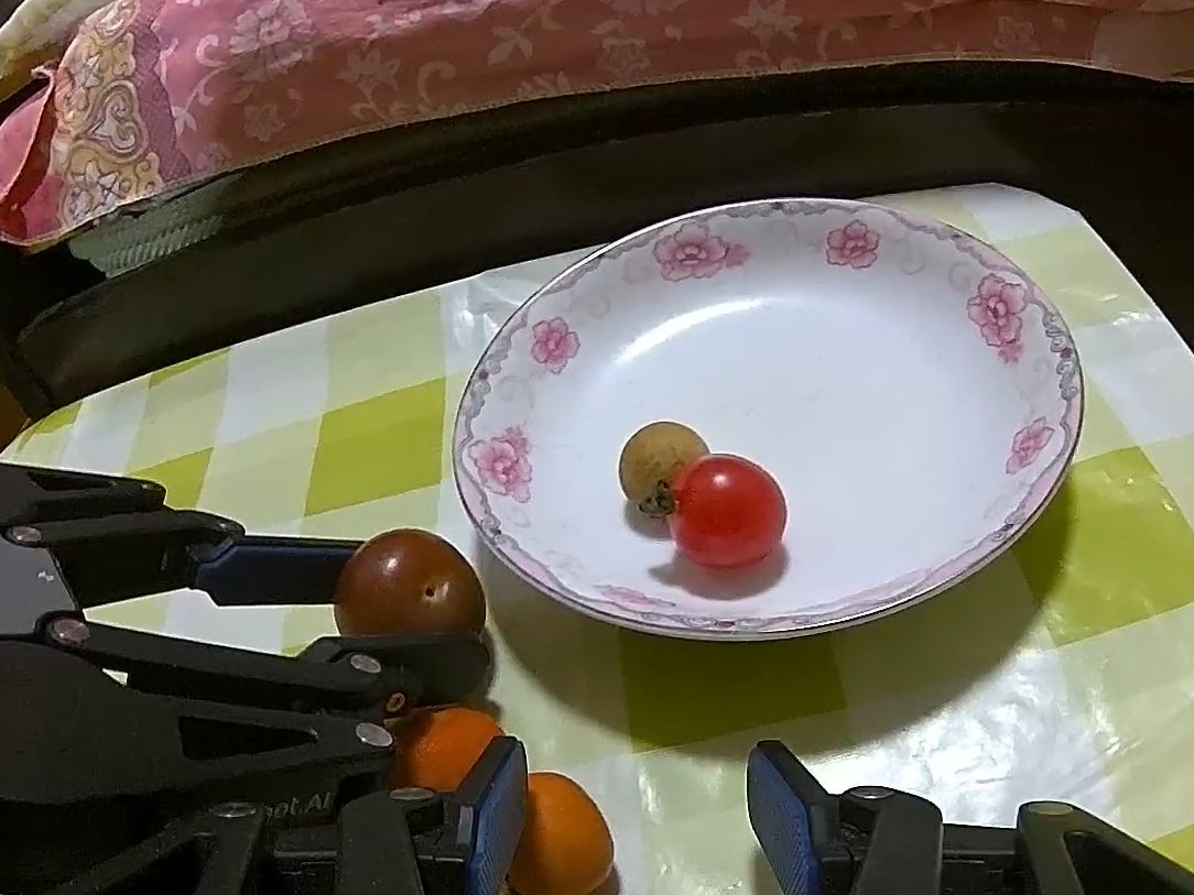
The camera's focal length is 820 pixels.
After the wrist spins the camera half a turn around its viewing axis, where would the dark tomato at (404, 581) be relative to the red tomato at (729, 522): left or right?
Right
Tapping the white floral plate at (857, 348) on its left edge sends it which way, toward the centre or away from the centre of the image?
Away from the centre
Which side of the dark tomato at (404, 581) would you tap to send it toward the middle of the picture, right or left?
Left
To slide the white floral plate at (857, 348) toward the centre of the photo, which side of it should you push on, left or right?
Right
